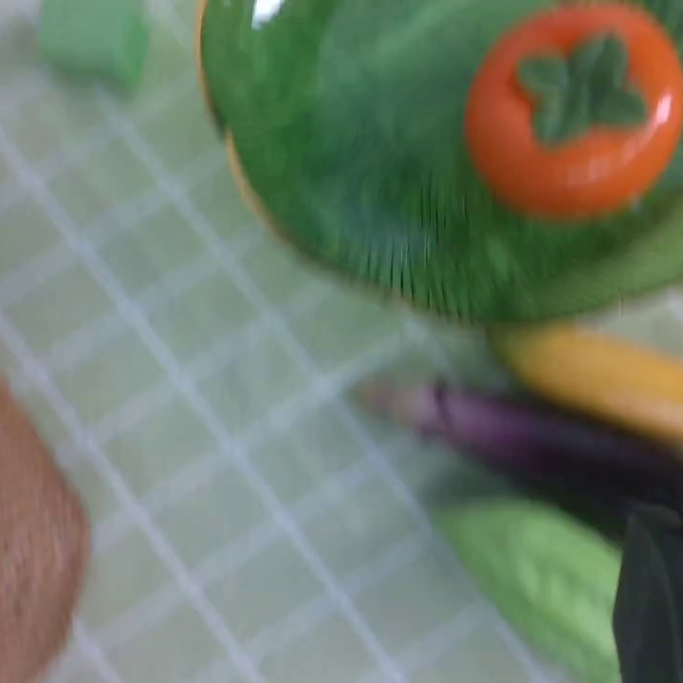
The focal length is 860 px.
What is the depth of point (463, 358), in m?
0.371
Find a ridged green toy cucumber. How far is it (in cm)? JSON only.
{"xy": [540, 563], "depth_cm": 31.5}
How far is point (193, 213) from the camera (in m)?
0.383
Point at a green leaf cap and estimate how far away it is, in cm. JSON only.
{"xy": [578, 88], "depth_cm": 32.1}
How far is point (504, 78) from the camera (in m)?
0.326
